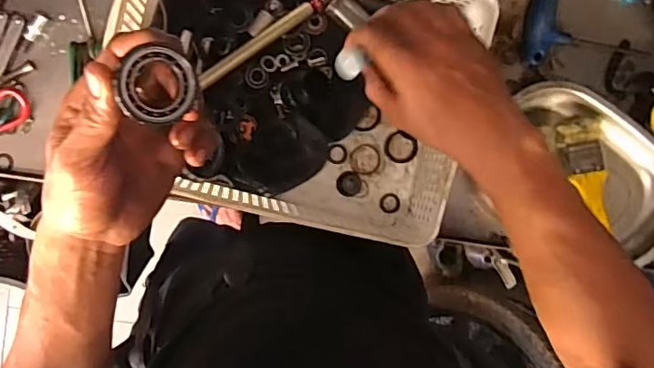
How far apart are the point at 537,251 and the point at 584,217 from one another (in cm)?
4.1

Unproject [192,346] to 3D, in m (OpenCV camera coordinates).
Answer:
(-0.109, 0.130, 0.414)

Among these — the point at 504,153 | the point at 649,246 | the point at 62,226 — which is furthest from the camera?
the point at 649,246

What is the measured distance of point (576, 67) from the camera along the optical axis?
0.605m

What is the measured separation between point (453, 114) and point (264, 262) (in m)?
0.219

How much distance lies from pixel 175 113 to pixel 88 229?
104 mm

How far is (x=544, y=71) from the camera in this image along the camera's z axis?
60.2cm

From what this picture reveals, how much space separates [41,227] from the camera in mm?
325

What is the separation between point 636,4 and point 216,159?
48.3cm

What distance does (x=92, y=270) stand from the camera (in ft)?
1.123

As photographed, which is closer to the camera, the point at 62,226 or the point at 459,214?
the point at 62,226

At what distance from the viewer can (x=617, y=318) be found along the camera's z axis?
15.51 inches

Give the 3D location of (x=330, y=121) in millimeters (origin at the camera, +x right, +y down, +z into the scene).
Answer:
(1, -64, 549)

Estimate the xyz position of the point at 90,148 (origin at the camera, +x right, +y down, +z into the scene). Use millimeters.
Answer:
(-132, -20, 282)

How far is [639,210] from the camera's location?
0.617 meters

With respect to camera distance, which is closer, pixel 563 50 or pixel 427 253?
pixel 563 50

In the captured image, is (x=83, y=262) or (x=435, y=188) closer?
(x=83, y=262)

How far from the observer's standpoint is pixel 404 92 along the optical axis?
413mm

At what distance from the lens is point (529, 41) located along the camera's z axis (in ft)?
1.926

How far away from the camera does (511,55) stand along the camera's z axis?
59.6 centimetres

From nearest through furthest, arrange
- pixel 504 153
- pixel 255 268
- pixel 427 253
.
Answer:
pixel 504 153 < pixel 255 268 < pixel 427 253

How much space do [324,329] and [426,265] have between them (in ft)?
3.485

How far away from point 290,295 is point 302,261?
62mm
